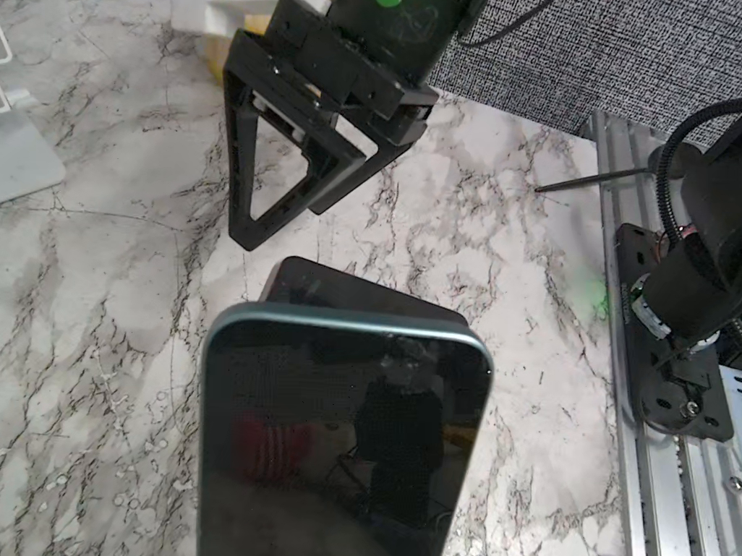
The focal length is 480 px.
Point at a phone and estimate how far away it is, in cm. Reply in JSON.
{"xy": [346, 398], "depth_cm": 11.7}
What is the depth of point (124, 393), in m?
0.29
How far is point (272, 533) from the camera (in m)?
0.13
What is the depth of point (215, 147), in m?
0.44
